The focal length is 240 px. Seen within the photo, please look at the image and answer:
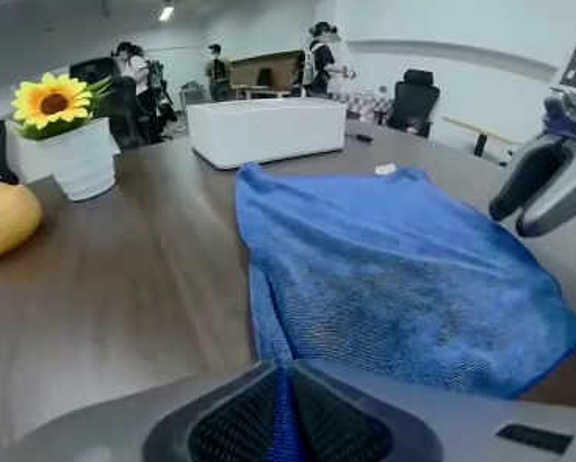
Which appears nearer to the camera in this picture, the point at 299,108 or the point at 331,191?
the point at 331,191

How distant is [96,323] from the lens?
0.402ft

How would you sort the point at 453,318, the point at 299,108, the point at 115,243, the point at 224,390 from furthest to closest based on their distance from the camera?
the point at 299,108, the point at 115,243, the point at 453,318, the point at 224,390

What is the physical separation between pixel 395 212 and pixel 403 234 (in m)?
0.042

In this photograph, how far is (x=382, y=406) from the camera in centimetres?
6.1

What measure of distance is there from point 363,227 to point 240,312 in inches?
4.89

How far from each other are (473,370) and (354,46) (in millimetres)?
3731

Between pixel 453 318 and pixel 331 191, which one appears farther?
pixel 331 191

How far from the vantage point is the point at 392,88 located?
8.424ft

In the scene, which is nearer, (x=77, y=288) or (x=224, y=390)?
(x=224, y=390)

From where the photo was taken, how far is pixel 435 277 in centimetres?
15.4

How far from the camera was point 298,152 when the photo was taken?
0.397m

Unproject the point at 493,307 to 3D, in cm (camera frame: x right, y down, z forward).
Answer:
(15.3, 5.4, 13.9)

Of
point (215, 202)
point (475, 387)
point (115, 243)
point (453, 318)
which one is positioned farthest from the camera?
point (215, 202)

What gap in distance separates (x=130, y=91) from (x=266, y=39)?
3.525 m

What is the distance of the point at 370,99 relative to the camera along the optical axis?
2379 millimetres

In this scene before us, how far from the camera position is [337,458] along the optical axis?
0.071 meters

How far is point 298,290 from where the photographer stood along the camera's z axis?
0.147 metres

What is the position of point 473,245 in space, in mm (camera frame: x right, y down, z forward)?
(171, 11, 188)

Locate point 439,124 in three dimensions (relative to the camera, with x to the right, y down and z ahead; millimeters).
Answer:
(1656, -1186, 2265)

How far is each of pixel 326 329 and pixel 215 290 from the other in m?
0.078

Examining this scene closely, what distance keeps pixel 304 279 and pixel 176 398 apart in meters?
0.104

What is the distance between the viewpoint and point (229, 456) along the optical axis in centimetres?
6.3
